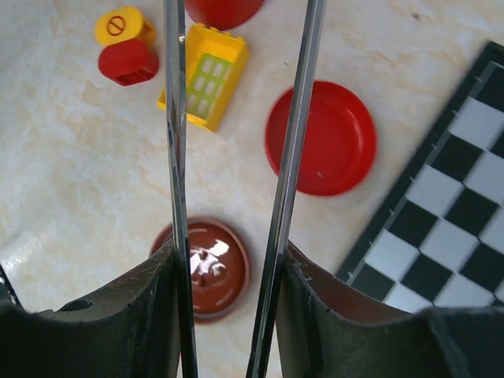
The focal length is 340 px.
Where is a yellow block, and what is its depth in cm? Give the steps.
Position in the image: (122, 25)
Opposite edges: (95, 25), (152, 25)
Size in the image = 152 - 95 = 57 px
True size ≈ 6.7 cm
Distance from the camera = focal length × true size / size in the image = 340 × 6.7 / 57 = 40.0 cm
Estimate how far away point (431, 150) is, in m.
0.31
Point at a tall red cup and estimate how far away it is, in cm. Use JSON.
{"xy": [221, 15], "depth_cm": 36.0}
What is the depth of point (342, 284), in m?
0.09
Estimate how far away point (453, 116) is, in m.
0.31
